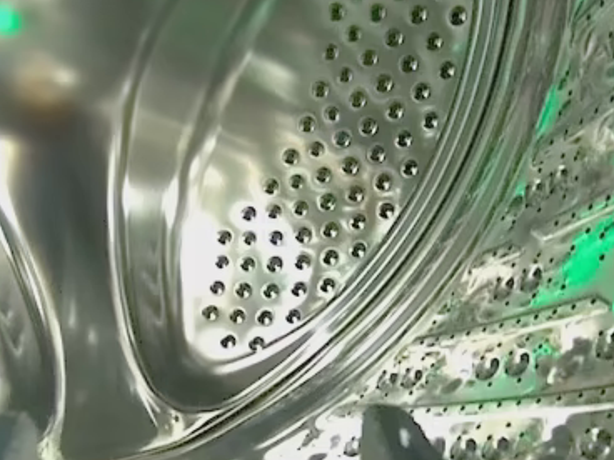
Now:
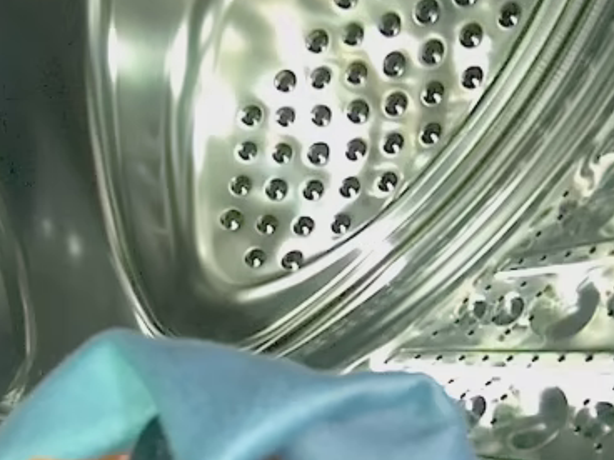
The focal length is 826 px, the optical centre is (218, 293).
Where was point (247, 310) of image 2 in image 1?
[223, 380]
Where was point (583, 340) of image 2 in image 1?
[458, 396]
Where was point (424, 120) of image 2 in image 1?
[353, 241]
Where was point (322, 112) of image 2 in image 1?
[276, 235]
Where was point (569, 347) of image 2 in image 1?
[450, 401]
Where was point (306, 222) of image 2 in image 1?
[266, 315]
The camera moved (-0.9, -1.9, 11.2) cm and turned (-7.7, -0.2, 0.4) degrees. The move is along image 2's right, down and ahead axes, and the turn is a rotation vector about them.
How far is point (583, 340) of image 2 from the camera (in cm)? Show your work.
Same point in image 1: (458, 396)
Lens distortion: small
Corrected for the turn = (458, 396) rotated by (7.7, 0.2, -0.4) degrees = (460, 283)
Disparity in x = 460 - 583 = -123 px
Pixels from centre = 460 - 218 = 242 px
Depth = (focal length * move right - pixels from centre * move ahead) / disparity = (826 * (-0.9) - 242 * 11.2) / (-123) = (-743.4 - 2710.4) / (-123) = -3453.8 / (-123) = 28.1 cm
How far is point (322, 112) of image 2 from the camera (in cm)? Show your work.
Same point in image 1: (276, 235)
Lens distortion: small
Corrected for the turn = (276, 235) rotated by (7.7, 0.2, -0.4) degrees = (279, 121)
Disparity in x = 279 - 322 = -43 px
Pixels from centre = 279 - 218 = 61 px
Depth = (focal length * move right - pixels from centre * move ahead) / disparity = (826 * (-0.9) - 61 * 11.2) / (-43) = (-743.4 - 683.2) / (-43) = -1426.6 / (-43) = 33.2 cm
